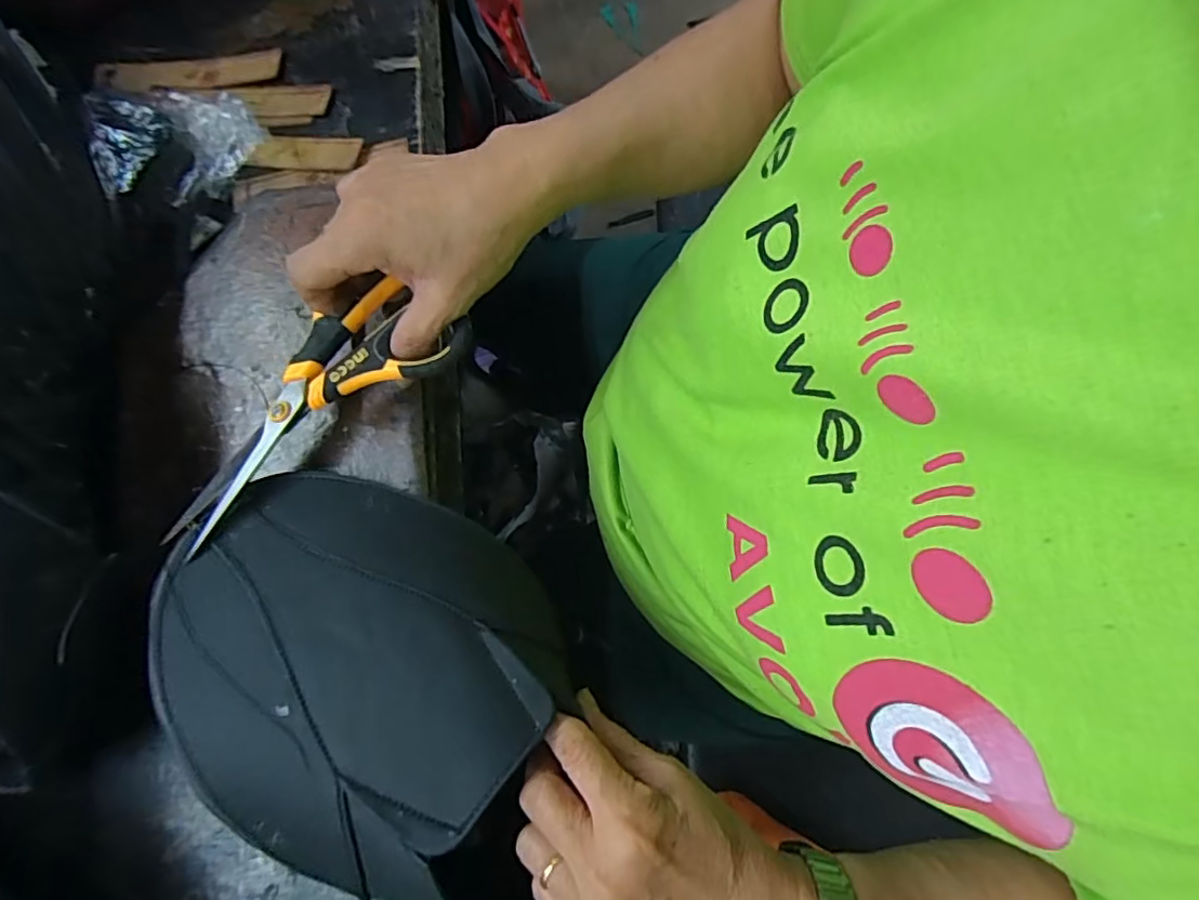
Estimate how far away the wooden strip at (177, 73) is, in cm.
43.2
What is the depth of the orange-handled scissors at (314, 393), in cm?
32.3
